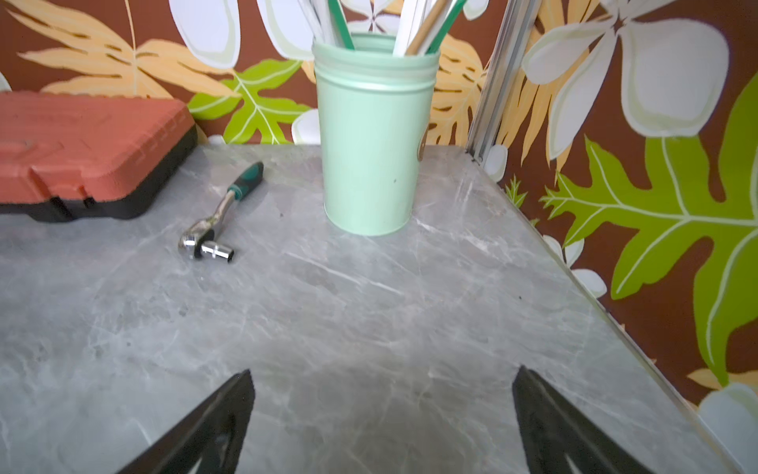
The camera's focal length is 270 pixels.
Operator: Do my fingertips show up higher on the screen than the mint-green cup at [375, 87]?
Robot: No.
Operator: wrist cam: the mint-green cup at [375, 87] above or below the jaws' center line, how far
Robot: Up 9.2cm.
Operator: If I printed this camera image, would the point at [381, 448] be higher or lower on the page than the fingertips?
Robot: Lower.
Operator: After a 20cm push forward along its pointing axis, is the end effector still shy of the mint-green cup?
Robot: No.
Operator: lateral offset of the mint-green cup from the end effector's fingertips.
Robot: Left 0.3cm.
